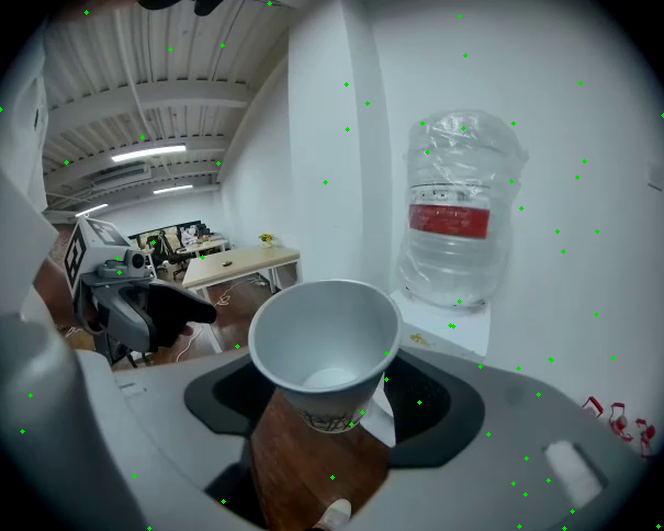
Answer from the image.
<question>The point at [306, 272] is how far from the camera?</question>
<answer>41.6 in</answer>
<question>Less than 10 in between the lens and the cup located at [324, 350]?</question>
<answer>Yes</answer>
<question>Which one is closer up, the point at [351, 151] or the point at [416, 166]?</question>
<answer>The point at [416, 166]</answer>
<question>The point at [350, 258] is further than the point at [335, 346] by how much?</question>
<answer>24.9 in</answer>
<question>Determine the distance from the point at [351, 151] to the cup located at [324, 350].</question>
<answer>27.5 in</answer>
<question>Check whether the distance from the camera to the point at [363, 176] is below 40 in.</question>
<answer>Yes</answer>
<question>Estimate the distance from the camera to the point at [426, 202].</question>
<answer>12.0 in</answer>
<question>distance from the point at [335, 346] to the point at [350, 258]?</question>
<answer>25.3 in</answer>
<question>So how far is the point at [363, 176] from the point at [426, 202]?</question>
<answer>14.3 in</answer>
